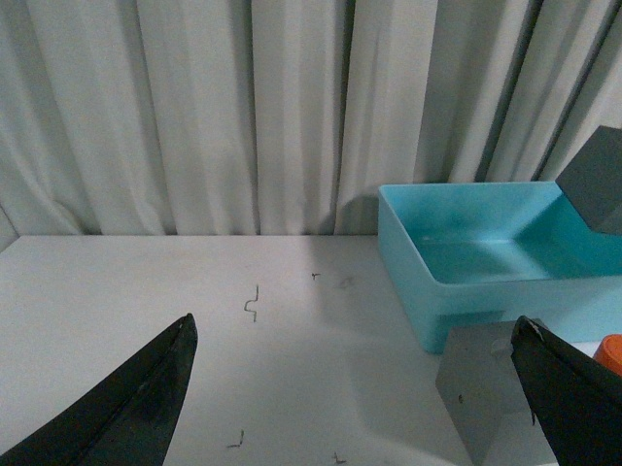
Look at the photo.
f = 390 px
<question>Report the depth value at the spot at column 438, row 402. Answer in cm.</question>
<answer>37.8 cm</answer>
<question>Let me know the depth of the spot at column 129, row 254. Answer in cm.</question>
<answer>59.0 cm</answer>
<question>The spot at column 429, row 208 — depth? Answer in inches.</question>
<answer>23.2 in</answer>
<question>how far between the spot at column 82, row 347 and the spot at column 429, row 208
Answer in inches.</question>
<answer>19.5 in</answer>
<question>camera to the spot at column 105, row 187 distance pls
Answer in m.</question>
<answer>0.574 m</answer>
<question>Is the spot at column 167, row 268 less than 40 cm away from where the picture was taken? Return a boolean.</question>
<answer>False</answer>
